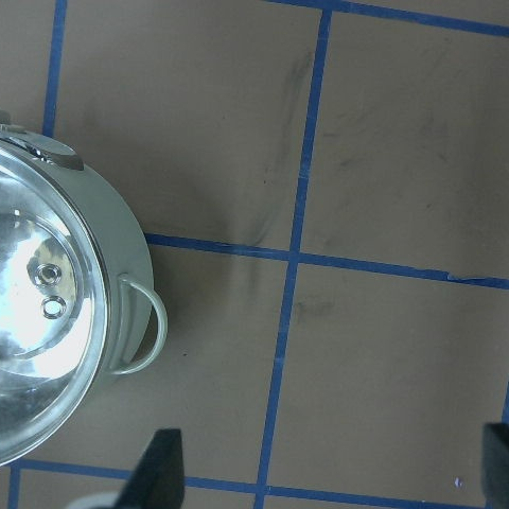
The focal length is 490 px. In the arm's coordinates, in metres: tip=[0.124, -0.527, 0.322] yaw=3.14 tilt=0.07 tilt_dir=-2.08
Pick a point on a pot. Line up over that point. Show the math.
Pot: at (120, 266)
Where the gripper would land: (295, 303)
Offset right in the image ≈ -0.132 m
Offset up in the image ≈ 0.046 m
Image right, in the arm's axes = (cos(yaw), sin(yaw)) = (cos(3.14), sin(3.14)) = (-1.000, 0.002)
Image up, in the arm's axes = (-sin(yaw), cos(yaw)) = (-0.002, -1.000)
Move = offset right × image right + offset up × image up = -0.132 × (-1.000, 0.002) + 0.046 × (-0.002, -1.000) = (0.132, -0.046) m
Target = tip + move = (0.124, -0.527) + (0.132, -0.046) = (0.256, -0.573) m
Length of the move = √(0.132² + (-0.046)²) = 0.140 m
Already lined up (within 0.02 m)? 0.140 ≥ 0.02, so no
